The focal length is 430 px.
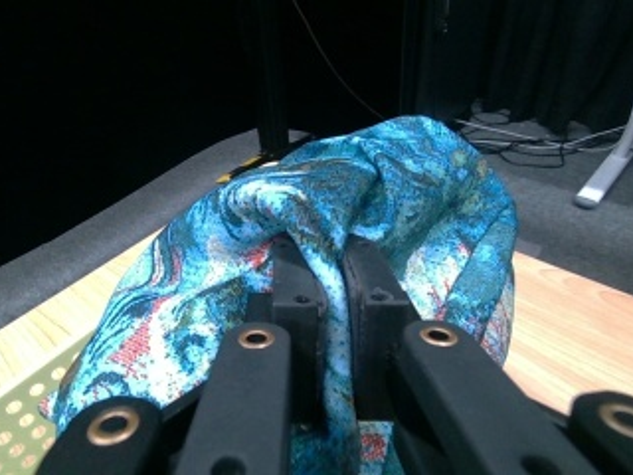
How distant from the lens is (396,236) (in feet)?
0.407

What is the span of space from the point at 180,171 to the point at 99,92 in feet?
1.575

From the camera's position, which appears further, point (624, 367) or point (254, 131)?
point (254, 131)

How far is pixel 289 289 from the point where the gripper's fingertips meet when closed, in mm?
31

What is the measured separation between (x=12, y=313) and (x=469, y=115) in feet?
6.720

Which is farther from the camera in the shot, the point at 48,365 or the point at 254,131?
the point at 254,131

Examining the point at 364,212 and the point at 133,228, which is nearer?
the point at 364,212

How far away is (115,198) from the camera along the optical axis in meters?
1.526

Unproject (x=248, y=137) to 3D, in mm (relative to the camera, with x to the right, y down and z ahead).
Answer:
(-313, -455, 1937)

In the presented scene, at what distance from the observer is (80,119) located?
1302mm

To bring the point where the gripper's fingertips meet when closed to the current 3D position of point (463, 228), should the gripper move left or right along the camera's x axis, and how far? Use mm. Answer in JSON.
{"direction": "right", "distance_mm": 52}

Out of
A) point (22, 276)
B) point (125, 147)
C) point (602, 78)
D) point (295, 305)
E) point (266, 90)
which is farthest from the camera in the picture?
point (602, 78)

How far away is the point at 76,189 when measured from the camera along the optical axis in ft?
4.551

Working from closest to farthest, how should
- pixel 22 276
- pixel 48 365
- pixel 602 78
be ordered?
pixel 48 365 < pixel 22 276 < pixel 602 78

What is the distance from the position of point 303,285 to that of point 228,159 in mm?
1780

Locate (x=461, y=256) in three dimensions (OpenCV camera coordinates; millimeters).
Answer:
(47, 6, 143)

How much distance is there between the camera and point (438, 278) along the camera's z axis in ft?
0.428

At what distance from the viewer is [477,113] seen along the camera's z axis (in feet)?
7.036

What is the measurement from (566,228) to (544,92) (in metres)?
0.804

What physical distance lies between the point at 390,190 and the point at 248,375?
0.262ft

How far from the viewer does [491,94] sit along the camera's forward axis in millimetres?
2094

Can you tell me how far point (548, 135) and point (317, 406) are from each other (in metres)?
2.162

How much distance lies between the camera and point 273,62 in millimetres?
1528

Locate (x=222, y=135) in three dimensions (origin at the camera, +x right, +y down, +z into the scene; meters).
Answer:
(-0.403, -0.436, 1.810)

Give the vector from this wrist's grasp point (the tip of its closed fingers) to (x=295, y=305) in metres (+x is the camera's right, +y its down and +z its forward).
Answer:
(-0.004, 0.006, -0.035)

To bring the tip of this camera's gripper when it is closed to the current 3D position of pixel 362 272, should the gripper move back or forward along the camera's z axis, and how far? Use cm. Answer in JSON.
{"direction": "back", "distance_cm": 2.4}

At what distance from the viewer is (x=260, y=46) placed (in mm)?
1475
